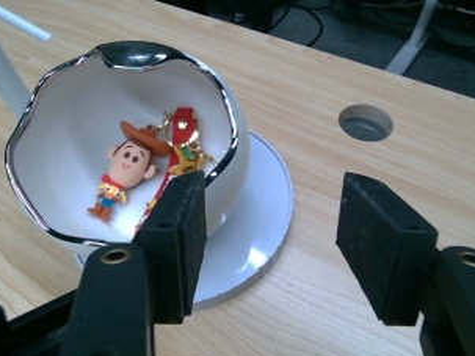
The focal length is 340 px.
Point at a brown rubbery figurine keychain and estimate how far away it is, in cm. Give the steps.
Pixel: (132, 168)
Opposite edges: (105, 221), (150, 126)
Apparent span = sqrt((150 - 105)^2 + (221 - 126)^2) = 105 px
Physical span ≈ 7.4 cm
Distance from the camera = focal length * physical span / apparent span = 340 * 7.4 / 105 = 24.0 cm
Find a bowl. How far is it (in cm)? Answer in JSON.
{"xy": [137, 93], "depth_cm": 24.8}
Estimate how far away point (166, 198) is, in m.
0.091
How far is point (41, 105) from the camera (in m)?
0.207
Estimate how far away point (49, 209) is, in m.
0.194
